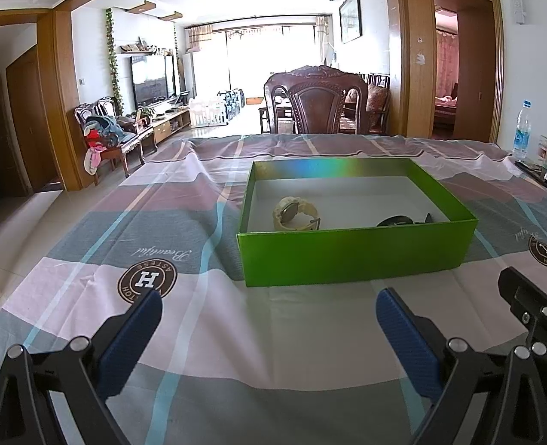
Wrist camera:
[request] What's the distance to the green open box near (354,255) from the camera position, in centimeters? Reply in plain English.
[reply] The depth is 26.0 cm.
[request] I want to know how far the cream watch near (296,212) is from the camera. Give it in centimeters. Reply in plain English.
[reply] 38.3 cm, roughly.
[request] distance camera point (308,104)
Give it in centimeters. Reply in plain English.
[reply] Roughly 103.5 cm from the viewpoint.
